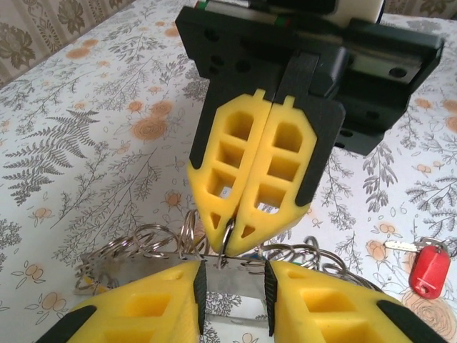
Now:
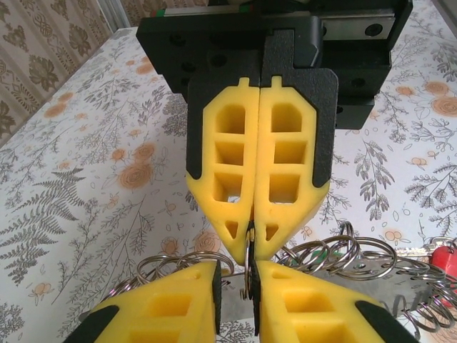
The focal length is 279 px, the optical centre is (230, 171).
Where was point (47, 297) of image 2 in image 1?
[46, 221]
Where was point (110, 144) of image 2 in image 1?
[128, 95]
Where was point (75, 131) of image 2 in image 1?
[95, 76]
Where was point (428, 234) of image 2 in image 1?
[419, 233]
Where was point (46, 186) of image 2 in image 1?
[59, 122]
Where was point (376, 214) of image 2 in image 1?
[375, 207]
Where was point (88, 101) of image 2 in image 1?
[112, 51]
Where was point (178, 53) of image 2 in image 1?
moved
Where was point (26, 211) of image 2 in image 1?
[36, 141]
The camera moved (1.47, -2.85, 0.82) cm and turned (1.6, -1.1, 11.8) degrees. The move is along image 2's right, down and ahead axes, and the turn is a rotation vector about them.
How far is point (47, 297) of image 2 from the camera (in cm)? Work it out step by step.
Same point in image 1: (46, 221)
Lens distortion: small
Without the rotation = (46, 221) rotated by (-1.6, 1.1, -11.8) degrees = (67, 264)
Shift in y = 264 - 297 = -33 px
Pixels from centre = 264 - 171 = 93 px
Depth = (focal length × move down - pixels from centre × move ahead) / shift = (279 × (-2.85) - 93 × 0.82) / (-33) = (-795.15 - 76.26) / (-33) = -871.41 / (-33) = 26.4 cm
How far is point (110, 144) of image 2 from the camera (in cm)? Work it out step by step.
Same point in image 1: (128, 95)
Lens distortion: small
Without the rotation = (128, 95) rotated by (-1.6, 1.1, -11.8) degrees = (122, 125)
Shift in y = 125 - 144 = -19 px
Pixels from centre = 125 - 171 = -46 px
Depth = (focal length × move down - pixels from centre × move ahead) / shift = (279 × (-2.85) - (-46) × 0.82) / (-19) = (-795.15 - (-37.72)) / (-19) = -757.43 / (-19) = 39.9 cm
